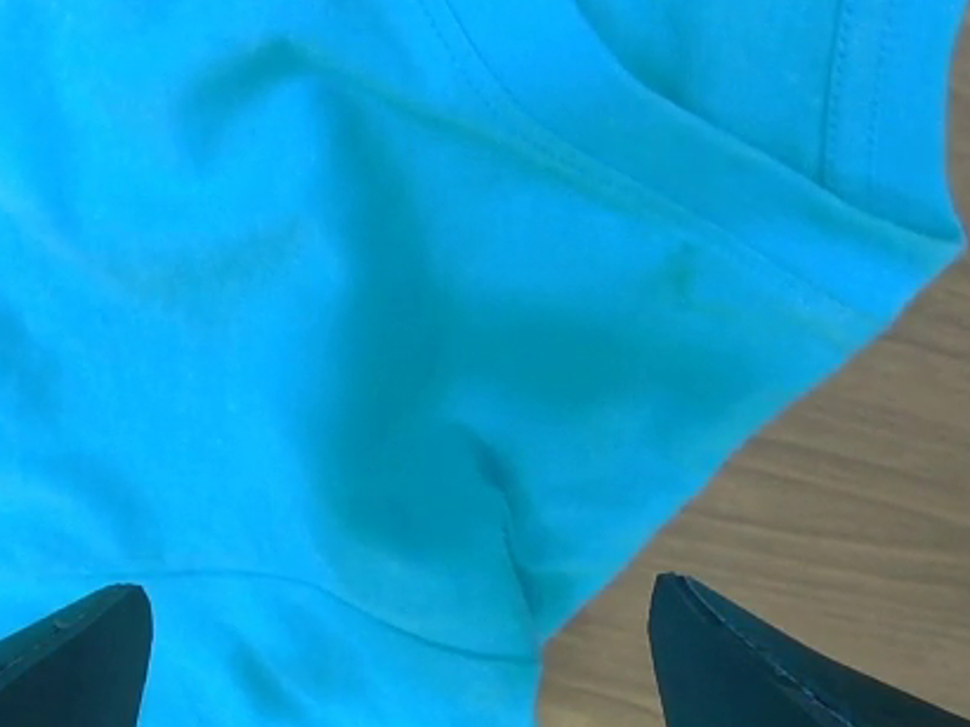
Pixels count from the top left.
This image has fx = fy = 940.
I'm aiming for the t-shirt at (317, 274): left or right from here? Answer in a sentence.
Relative to my fingers, the t-shirt at (317, 274) is on my left.
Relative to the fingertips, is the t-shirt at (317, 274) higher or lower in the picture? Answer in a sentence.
In the picture, the t-shirt at (317, 274) appears higher than the fingertips.
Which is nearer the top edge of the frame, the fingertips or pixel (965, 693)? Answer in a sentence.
The fingertips are nearer the top of the frame than pixel (965, 693).
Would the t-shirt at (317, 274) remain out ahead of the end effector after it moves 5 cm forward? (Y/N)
Y.
